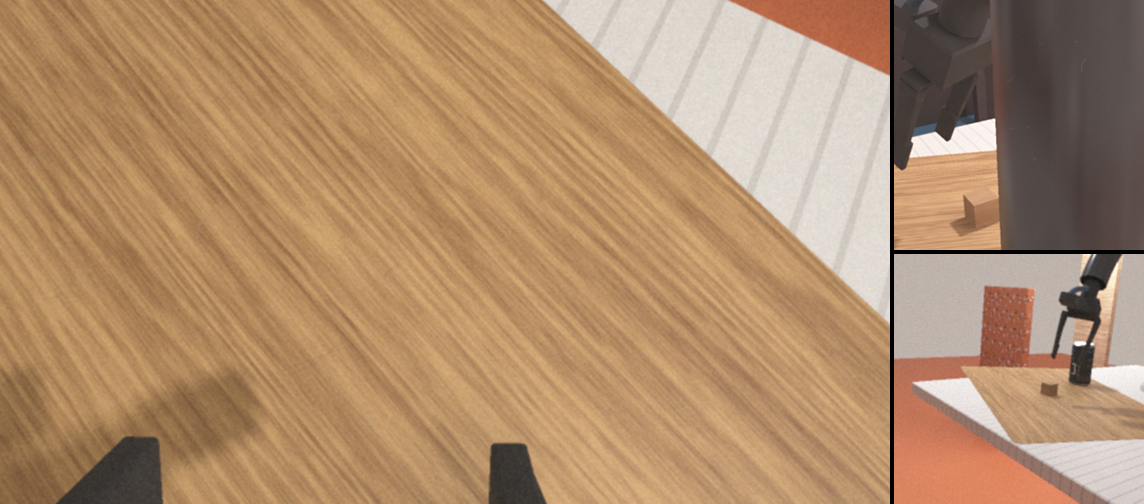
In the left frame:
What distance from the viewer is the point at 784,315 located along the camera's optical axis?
245 millimetres

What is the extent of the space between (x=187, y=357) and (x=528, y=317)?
12.2cm

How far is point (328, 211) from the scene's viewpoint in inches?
9.54

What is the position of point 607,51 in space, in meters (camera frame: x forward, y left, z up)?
(0.278, -0.072, 0.088)

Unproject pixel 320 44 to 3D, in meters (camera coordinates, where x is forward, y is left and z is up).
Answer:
(0.266, 0.053, 0.087)

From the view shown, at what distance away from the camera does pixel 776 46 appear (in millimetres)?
286

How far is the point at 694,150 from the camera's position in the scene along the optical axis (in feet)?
0.87

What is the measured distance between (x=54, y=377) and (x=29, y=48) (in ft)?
0.44

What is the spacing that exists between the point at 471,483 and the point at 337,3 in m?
0.20

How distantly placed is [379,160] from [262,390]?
9.7cm

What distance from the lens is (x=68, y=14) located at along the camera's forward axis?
260 millimetres

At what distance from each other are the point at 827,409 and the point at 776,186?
9.0 cm

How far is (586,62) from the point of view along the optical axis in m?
0.27

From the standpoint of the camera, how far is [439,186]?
0.25m

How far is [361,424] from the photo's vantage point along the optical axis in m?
0.22

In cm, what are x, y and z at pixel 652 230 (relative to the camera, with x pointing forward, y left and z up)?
(25.2, -8.3, 0.9)

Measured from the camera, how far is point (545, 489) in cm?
21.8

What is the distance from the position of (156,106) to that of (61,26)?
0.184 ft
